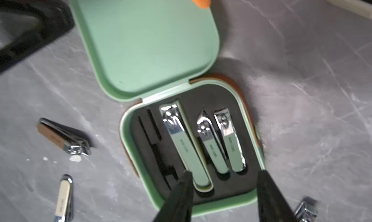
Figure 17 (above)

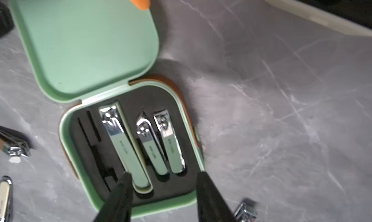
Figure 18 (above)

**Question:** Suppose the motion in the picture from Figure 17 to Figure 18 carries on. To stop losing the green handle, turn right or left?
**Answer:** left

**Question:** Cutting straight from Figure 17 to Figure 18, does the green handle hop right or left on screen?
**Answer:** left

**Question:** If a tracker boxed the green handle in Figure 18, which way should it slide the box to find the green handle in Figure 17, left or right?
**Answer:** right

